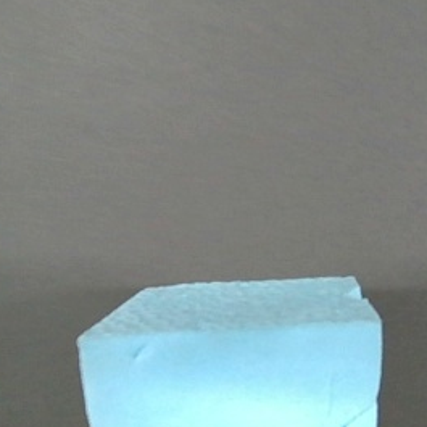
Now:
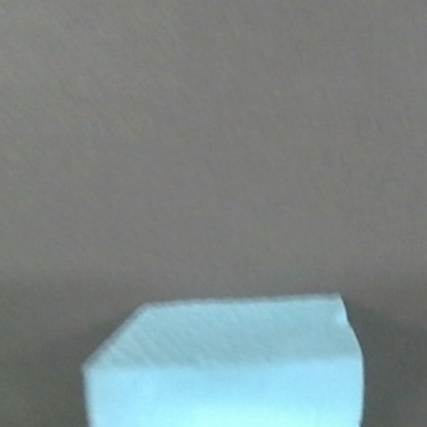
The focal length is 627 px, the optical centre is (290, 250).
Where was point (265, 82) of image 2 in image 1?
[395, 125]
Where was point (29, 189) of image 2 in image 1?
[214, 204]
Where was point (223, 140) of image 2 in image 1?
[362, 168]
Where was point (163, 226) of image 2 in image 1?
[315, 232]
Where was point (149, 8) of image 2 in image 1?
[308, 69]
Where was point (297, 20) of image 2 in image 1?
[420, 78]
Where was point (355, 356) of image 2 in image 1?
moved
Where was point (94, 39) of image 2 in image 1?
[266, 92]
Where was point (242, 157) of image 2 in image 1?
[376, 181]
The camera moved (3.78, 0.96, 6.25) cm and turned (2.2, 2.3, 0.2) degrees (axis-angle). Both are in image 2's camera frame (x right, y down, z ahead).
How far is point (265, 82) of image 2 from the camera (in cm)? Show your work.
Match in image 1: (395, 125)
Lens distortion: small
Corrected for the turn = (395, 125) rotated by (-2.2, -2.3, -0.2) degrees = (368, 150)
Shift in x = 368 - 265 = 103 px
Pixels from centre = 368 - 290 = 78 px
Depth = (focal length · move right - pixels from centre · move ahead) / shift = (627 · 3.78 - 78 · 6.25) / 103 = (2370.06 - 487.5) / 103 = 1882.56 / 103 = 18.3 cm
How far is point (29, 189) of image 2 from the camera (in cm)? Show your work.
Match in image 1: (214, 204)
Lens distortion: small
Corrected for the turn = (214, 204) rotated by (-2.2, -2.3, -0.2) degrees = (188, 228)
Shift in x = 188 - 29 = 159 px
Pixels from centre = 188 - 290 = -102 px
Depth = (focal length · move right - pixels from centre · move ahead) / shift = (627 · 3.78 - (-102) · 6.25) / 159 = (2370.06 - (-637.5)) / 159 = 3007.56 / 159 = 18.9 cm
